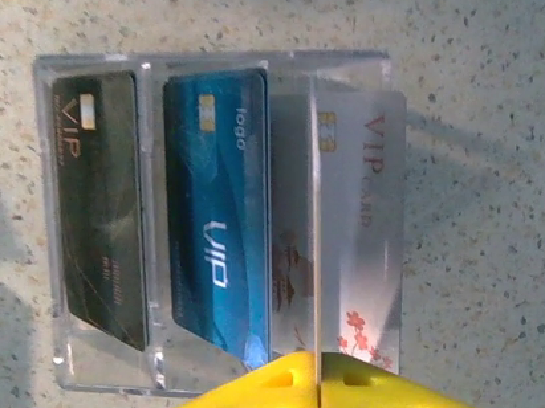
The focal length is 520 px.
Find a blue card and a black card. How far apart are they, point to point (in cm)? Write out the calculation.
Blue card: at (214, 111), depth ≈ 15.0 cm
Black card: at (93, 105), depth ≈ 15.9 cm
Offset across the image ≈ 3.9 cm
Depth offset = 15.9 - 15.0 = 0.9 cm
Total distance = √(offset across the image² + depth offset²) = √(3.9² + 0.9²) = 4.0 cm
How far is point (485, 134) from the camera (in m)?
0.21
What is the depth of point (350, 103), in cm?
14.2
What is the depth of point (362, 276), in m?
0.14
